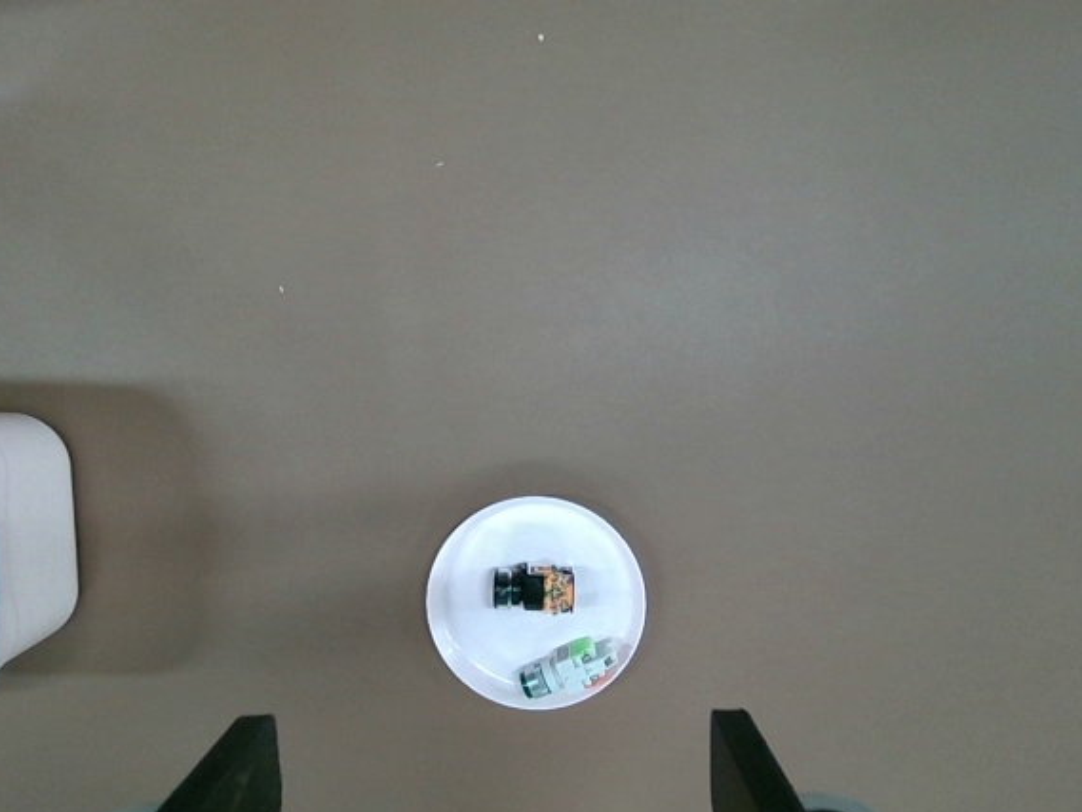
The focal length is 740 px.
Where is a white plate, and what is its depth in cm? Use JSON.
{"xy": [485, 641], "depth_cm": 63.5}
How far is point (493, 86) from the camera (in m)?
0.591
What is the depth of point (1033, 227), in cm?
59.0
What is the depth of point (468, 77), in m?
0.591
